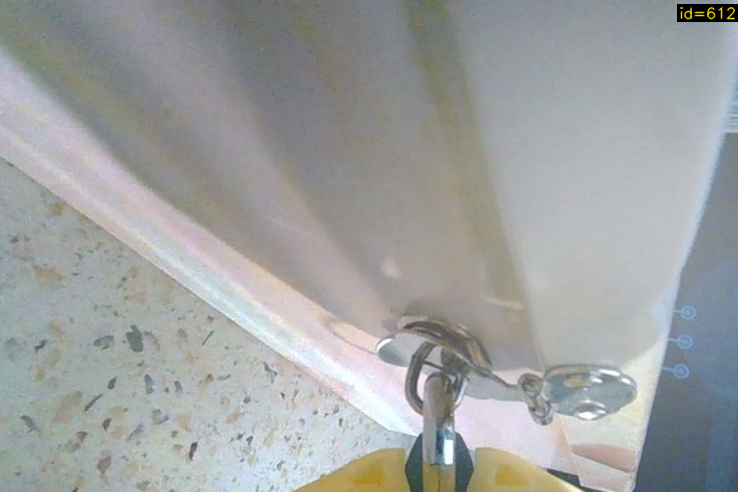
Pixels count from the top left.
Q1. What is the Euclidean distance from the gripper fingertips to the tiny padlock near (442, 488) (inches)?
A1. 0.7 inches

